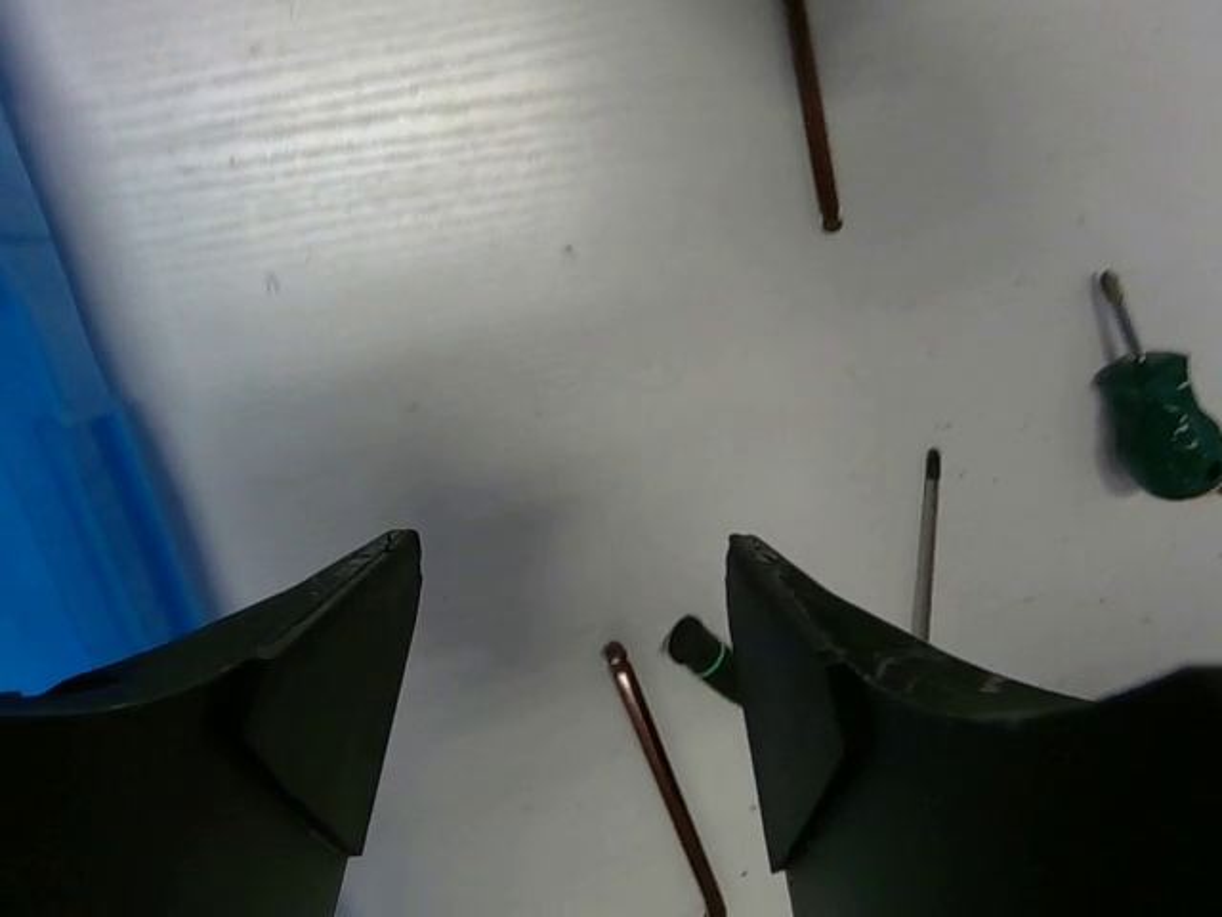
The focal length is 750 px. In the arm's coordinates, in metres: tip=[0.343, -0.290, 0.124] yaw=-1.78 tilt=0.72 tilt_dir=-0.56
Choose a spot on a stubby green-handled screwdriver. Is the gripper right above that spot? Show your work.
Stubby green-handled screwdriver: pixel (1169, 444)
Where the gripper would land: (489, 447)
Gap right in the image ≈ 0.260 m
Gap up in the image ≈ -0.006 m
Image right, in the arm's axes = (cos(yaw), sin(yaw)) = (cos(-1.78), sin(-1.78)) = (-0.208, -0.978)
Image up, in the arm's axes = (-sin(yaw), cos(yaw)) = (0.978, -0.208)
Move = gap right × image right + gap up × image up = 0.260 × (-0.208, -0.978) + (-0.006) × (0.978, -0.208) = (-0.060, -0.253) m
Target = tip + move = (0.343, -0.290) + (-0.060, -0.253) = (0.283, -0.543) m
Distance to move = √((-0.060)² + (-0.253)²) = 0.260 m
Lined up (within 0.02 m)? 0.260 ≥ 0.02, so no
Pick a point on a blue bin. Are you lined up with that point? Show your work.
Blue bin: pixel (96, 581)
Where the gripper would land: (489, 447)
Gap right in the image ≈ -0.104 m
Gap up in the image ≈ -0.017 m
Image right, in the arm's axes = (cos(yaw), sin(yaw)) = (cos(-1.78), sin(-1.78)) = (-0.208, -0.978)
Image up, in the arm's axes = (-sin(yaw), cos(yaw)) = (0.978, -0.208)
Move = gap right × image right + gap up × image up = -0.104 × (-0.208, -0.978) + (-0.017) × (0.978, -0.208) = (0.005, 0.105) m
Target = tip + move = (0.343, -0.290) + (0.005, 0.105) = (0.348, -0.185) m
Distance to move = √(0.005² + 0.105²) = 0.105 m
Lined up (within 0.02 m)? 0.105 ≥ 0.02, so no
